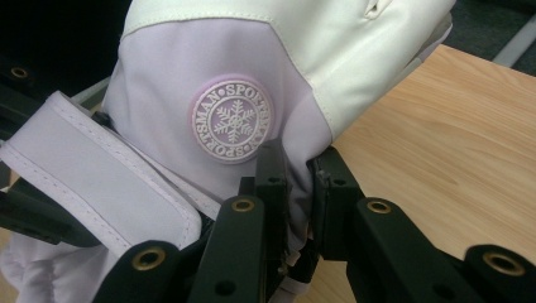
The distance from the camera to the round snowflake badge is 0.09 m.
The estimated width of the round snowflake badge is 0.03 m.
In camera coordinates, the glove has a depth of 0.09 m.
